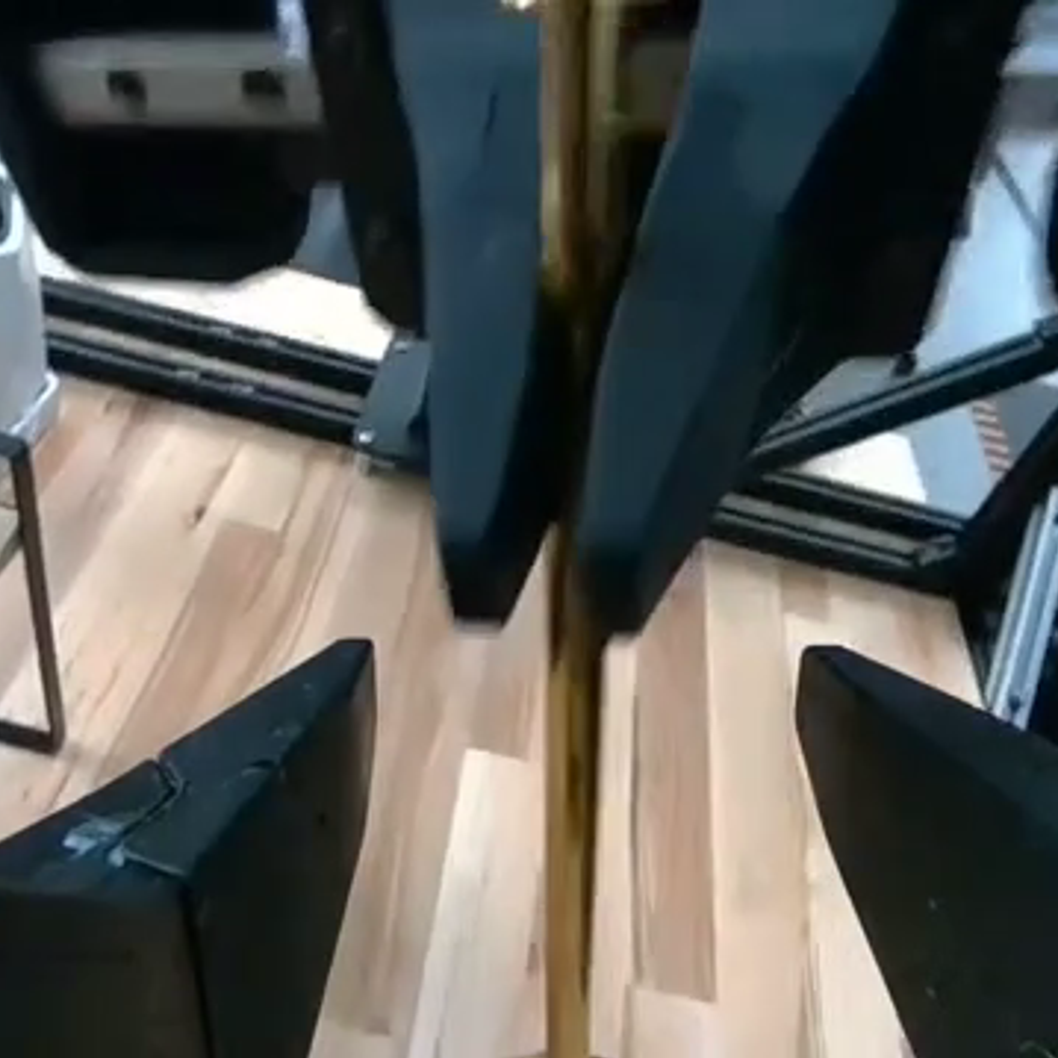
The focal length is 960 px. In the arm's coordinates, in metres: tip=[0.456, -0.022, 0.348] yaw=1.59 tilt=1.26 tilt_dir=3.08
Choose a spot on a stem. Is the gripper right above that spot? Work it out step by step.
Stem: at (576, 620)
Going straight down, the gripper lands at: (595, 704)
Gap right in the picture ≈ -0.013 m
Gap up in the picture ≈ -0.024 m (as if seen from straight overhead; perspective puts the point's pixel above the landing spot)
Picture right, in the arm's axes = (cos(yaw), sin(yaw)) = (cos(1.59), sin(1.59)) = (-0.019, 1.000)
Picture up, in the arm's axes = (-sin(yaw), cos(yaw)) = (-1.000, -0.019)
Move = gap right × picture right + gap up × picture up = -0.013 × (-0.019, 1.000) + (-0.024) × (-1.000, -0.019) = (0.024, -0.013) m
Target = tip + move = (0.456, -0.022) + (0.024, -0.013) = (0.480, -0.035) m
Distance to move = √(0.024² + (-0.013)²) = 0.027 m
Lined up (within 0.02 m)? 0.027 ≥ 0.02, so no
